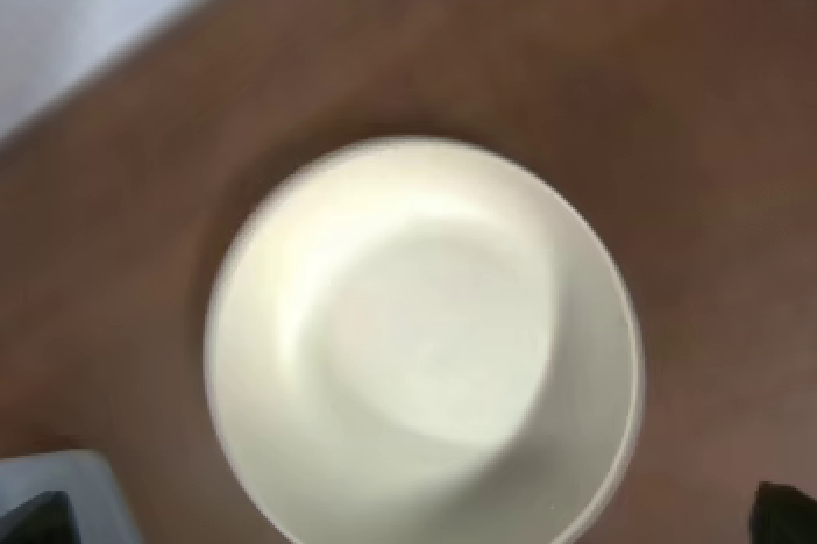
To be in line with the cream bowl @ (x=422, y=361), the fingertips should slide 0.010 m to the right.
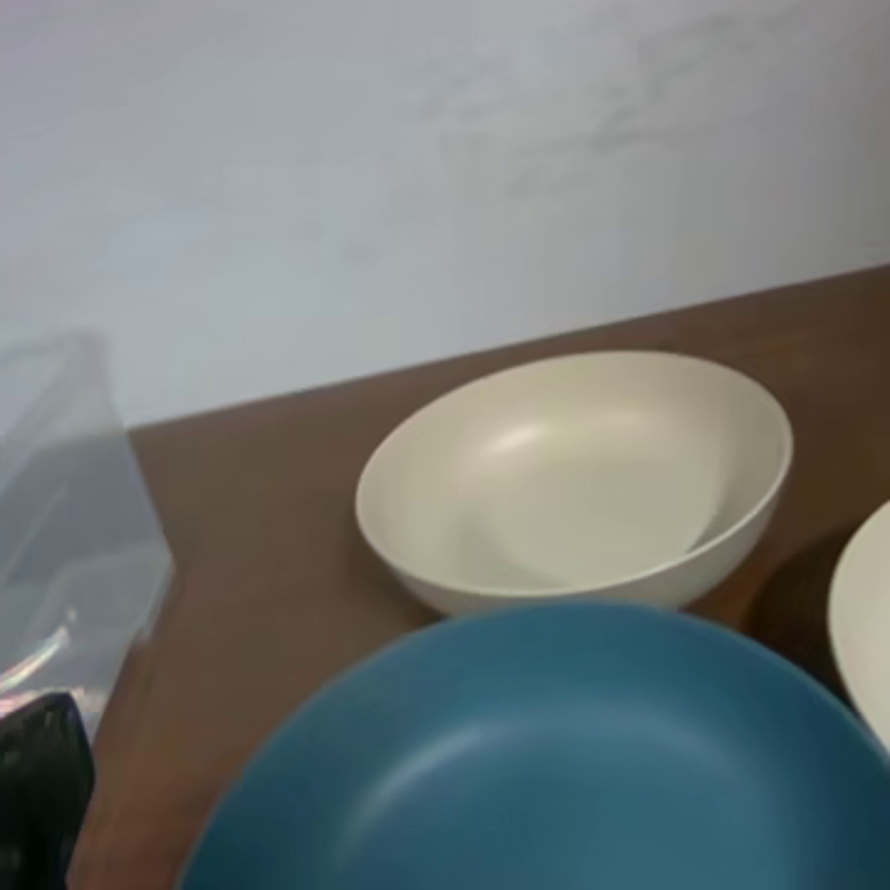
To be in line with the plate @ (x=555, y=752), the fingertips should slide 0.028 m to the right.
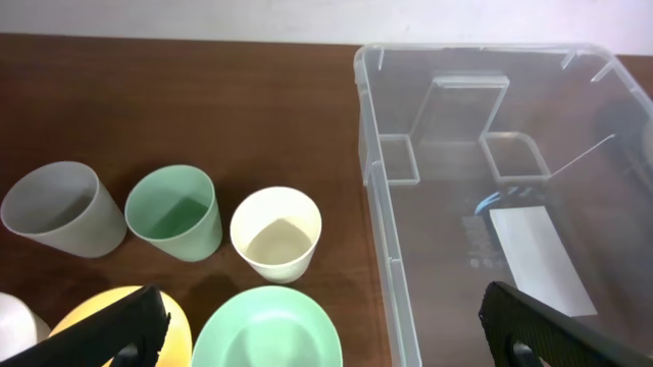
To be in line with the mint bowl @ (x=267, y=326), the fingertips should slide 0.056 m to the left.
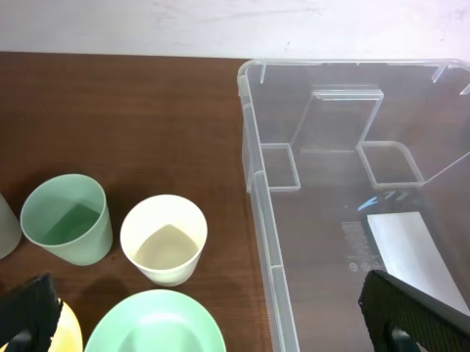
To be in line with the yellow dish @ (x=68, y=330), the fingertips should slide 0.135 m to the left.
